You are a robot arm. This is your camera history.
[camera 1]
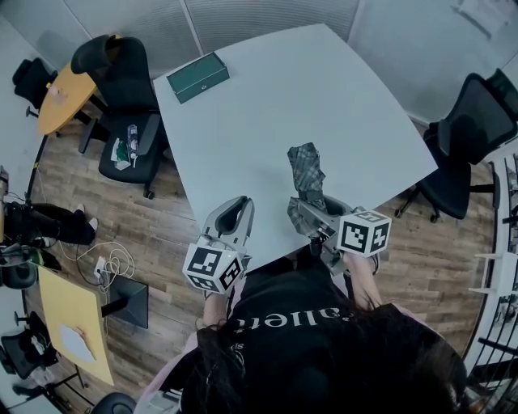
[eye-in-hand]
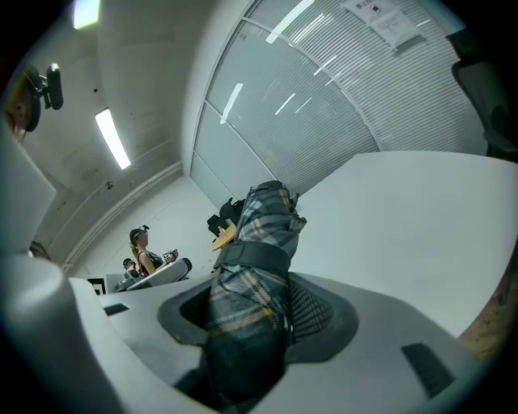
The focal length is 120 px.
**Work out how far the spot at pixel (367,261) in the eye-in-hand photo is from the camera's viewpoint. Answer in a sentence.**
It's about 0.22 m away.

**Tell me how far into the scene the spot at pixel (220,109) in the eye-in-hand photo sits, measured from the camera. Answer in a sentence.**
It's about 1.19 m away.

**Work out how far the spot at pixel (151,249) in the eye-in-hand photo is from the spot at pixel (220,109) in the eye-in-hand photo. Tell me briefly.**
About 3.08 m.

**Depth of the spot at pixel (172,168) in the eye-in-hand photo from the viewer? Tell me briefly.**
Estimated at 2.27 m.

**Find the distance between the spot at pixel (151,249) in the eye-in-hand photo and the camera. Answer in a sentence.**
Its depth is about 2.20 m.

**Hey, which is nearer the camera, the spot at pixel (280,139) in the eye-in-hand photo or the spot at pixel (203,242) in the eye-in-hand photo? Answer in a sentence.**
The closer one is the spot at pixel (280,139) in the eye-in-hand photo.

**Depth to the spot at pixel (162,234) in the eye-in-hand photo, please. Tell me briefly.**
2.37 m, roughly.

